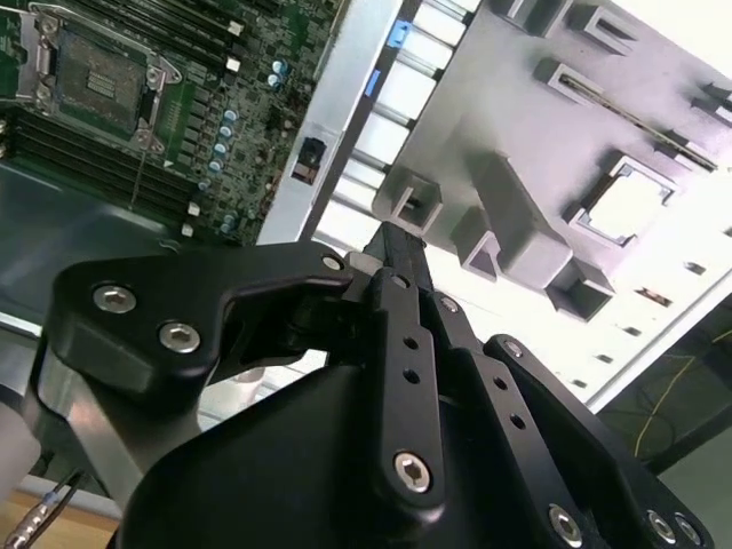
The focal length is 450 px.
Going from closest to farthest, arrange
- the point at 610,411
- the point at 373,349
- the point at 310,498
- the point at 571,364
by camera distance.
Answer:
the point at 310,498, the point at 373,349, the point at 571,364, the point at 610,411

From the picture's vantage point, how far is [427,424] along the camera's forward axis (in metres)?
0.07

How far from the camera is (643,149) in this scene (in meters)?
0.34

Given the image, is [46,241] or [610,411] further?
[610,411]

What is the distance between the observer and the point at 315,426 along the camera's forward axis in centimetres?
7.3

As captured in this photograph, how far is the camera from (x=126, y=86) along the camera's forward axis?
317mm

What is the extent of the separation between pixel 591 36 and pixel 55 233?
1.259 feet

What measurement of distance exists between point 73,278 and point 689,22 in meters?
0.38

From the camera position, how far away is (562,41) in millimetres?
304

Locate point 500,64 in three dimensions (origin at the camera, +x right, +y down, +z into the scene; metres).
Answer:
(0.095, -0.145, 0.314)

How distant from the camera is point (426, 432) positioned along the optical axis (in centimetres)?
7.1

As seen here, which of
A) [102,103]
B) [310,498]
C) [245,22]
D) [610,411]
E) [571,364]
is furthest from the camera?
[610,411]

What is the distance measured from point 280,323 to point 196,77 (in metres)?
0.28

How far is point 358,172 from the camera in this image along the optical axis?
1.195ft

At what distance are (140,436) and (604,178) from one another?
1.211 feet

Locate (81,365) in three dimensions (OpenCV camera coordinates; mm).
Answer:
(-43, 14, 68)

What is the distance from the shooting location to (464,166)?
1.157ft

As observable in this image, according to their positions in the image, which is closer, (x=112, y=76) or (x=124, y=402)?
(x=124, y=402)

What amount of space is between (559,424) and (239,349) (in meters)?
0.07

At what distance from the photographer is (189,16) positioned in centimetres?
29.4

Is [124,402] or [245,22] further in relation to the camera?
[245,22]

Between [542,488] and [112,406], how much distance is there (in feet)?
0.22

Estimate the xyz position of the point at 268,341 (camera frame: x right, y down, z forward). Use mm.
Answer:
(-22, 16, 105)
